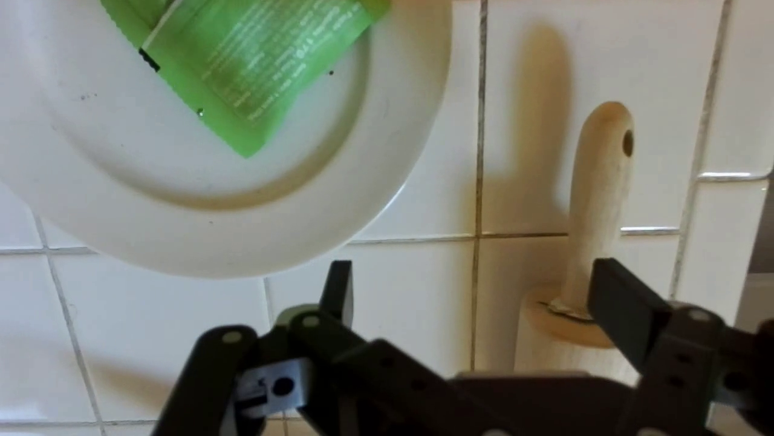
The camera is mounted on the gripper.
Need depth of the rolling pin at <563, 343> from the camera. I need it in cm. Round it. approx. 20 centimeters
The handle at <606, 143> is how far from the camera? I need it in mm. approx. 177 millimeters
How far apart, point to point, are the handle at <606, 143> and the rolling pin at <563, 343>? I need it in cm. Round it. approx. 9 centimeters
